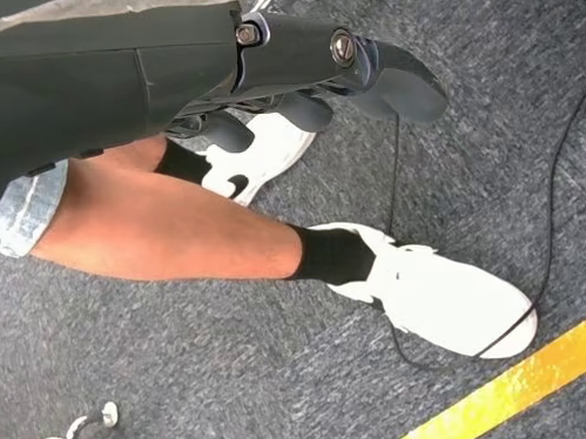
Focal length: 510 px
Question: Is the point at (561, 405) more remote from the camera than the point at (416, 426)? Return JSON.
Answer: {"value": false}

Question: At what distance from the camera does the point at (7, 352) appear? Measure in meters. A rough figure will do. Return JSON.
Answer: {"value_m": 1.30}

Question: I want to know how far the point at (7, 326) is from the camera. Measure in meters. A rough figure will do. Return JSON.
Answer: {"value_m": 1.32}

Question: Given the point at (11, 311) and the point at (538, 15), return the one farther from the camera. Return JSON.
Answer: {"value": "point at (11, 311)"}

